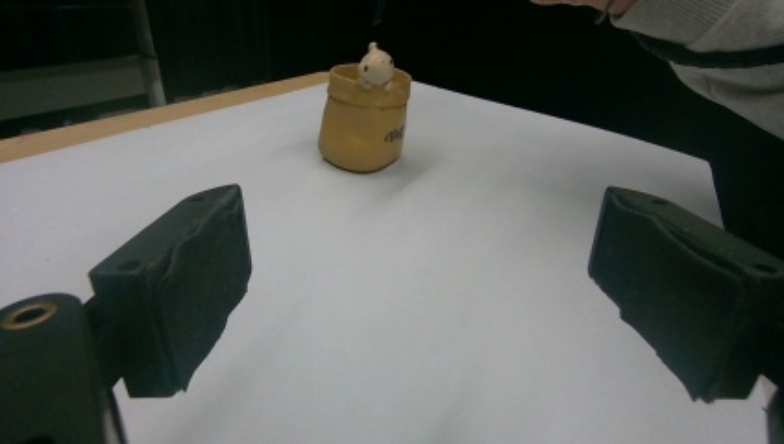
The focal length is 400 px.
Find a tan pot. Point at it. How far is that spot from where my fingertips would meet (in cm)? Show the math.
Where the fingertips would meet: at (427, 229), depth ≈ 11.2 cm
Tan pot: at (363, 121), depth ≈ 33.8 cm
Forward = object depth − fingertip depth = 33.8 − 11.2 = 22.6 cm
Right of the fingertips ≈ -3.4 cm
Down from the fingertips ≈ -8.7 cm
Straight-line distance = √(forward² + right² + down²) = √(22.6² + (-3.4)² + (-8.7)²) = 24.5 cm
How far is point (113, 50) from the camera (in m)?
1.698
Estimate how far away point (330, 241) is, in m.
0.275
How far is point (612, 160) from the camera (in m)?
0.461
